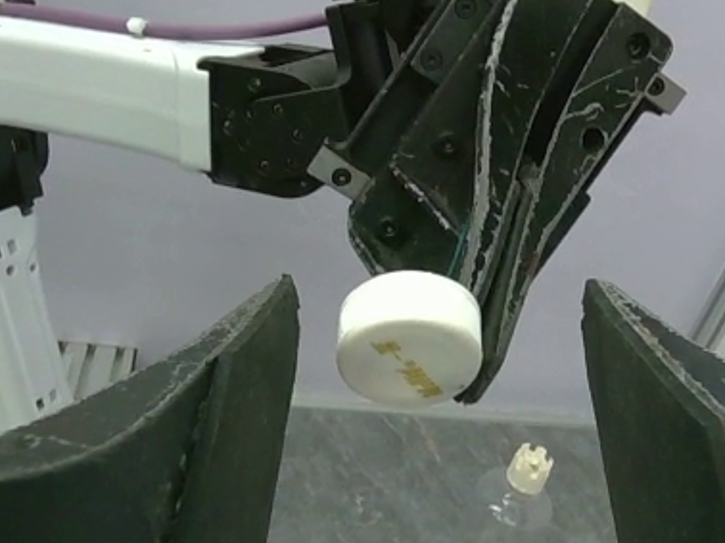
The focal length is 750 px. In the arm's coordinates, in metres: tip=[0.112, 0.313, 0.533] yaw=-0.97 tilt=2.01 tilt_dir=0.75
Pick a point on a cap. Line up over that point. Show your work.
Cap: at (409, 338)
Spot straight below the gripper: (441, 304)
Offset right in the image ≈ -0.004 m
Offset up in the image ≈ -0.006 m
Image right, in the arm's axes = (cos(yaw), sin(yaw)) = (cos(-0.97), sin(-0.97)) = (0.565, -0.825)
Image up, in the arm's axes = (-sin(yaw), cos(yaw)) = (0.825, 0.565)
Move = offset right × image right + offset up × image up = -0.004 × (0.565, -0.825) + (-0.006) × (0.825, 0.565) = (-0.007, 0.000) m
Target = tip + move = (0.112, 0.313) + (-0.007, 0.000) = (0.105, 0.313) m
Distance to move = √((-0.007)² + 0.000²) = 0.007 m
Lined up to begin with (within 0.02 m)? 0.007 < 0.02, so yes
